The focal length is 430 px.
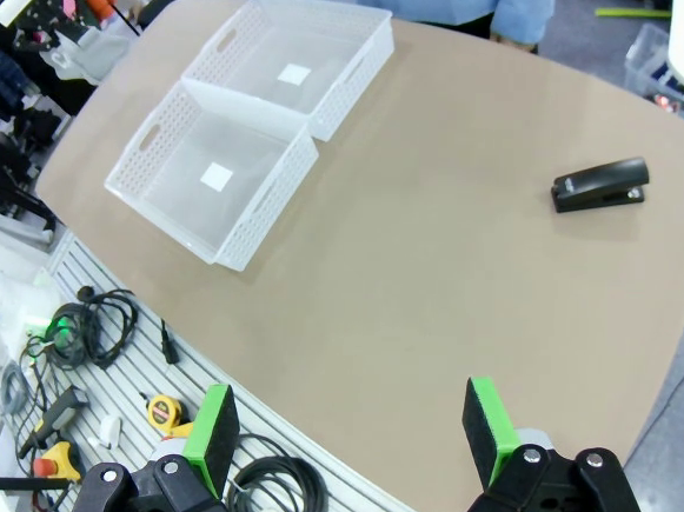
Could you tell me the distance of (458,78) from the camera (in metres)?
0.555

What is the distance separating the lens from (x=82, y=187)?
2.449ft

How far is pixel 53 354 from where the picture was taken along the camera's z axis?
0.748m

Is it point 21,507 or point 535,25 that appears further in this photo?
point 21,507

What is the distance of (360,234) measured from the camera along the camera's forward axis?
0.521m

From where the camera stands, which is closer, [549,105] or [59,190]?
[549,105]

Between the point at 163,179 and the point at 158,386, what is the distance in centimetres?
36.5

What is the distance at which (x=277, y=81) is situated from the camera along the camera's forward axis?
65.5 centimetres

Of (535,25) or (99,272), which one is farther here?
(99,272)

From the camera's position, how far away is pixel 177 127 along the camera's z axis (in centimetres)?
66.3

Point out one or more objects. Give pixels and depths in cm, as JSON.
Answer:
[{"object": "yellow tape measure", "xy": [164, 413], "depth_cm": 63.0}, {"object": "ribbed panel", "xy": [141, 381], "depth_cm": 71.3}]

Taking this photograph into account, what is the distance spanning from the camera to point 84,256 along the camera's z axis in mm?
877

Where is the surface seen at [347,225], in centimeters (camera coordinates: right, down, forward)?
(0.7, -3.8, 53.0)

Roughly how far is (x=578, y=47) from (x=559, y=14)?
0.237 metres

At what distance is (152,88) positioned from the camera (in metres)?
0.777

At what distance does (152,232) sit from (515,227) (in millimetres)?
527

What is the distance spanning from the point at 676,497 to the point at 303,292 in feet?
4.447

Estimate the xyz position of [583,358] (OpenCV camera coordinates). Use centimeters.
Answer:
(25.4, 10.6, 39.3)
